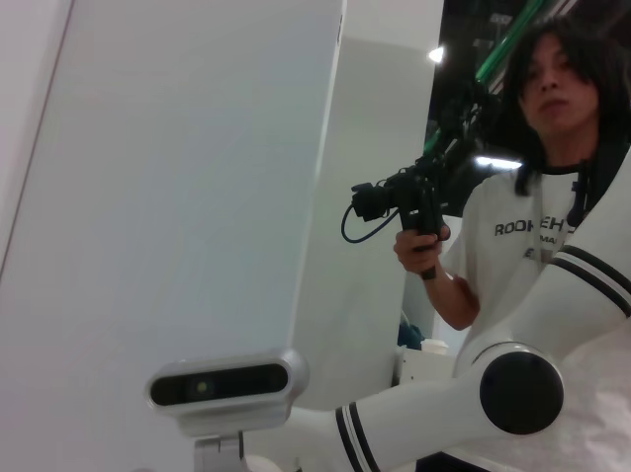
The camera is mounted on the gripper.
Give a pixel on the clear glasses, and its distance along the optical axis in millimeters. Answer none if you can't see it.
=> none
